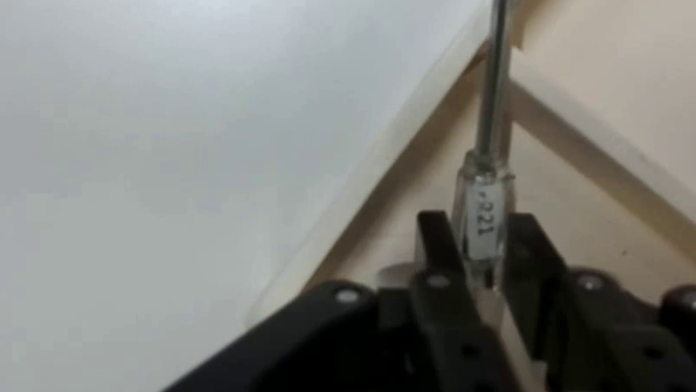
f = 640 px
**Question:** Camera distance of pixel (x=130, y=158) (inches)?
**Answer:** I'd estimate 7.5 inches.

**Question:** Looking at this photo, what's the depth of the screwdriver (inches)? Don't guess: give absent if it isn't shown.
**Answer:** 6.2 inches, roughly.

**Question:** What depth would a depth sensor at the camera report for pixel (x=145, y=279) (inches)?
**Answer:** Maybe 7.8 inches.

